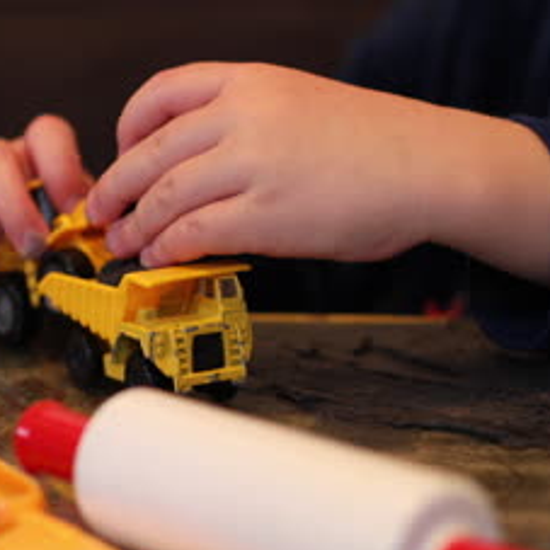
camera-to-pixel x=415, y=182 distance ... 0.472 m.
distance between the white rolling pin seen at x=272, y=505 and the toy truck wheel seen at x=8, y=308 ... 0.203 m.
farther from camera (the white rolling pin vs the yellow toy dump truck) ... The yellow toy dump truck.
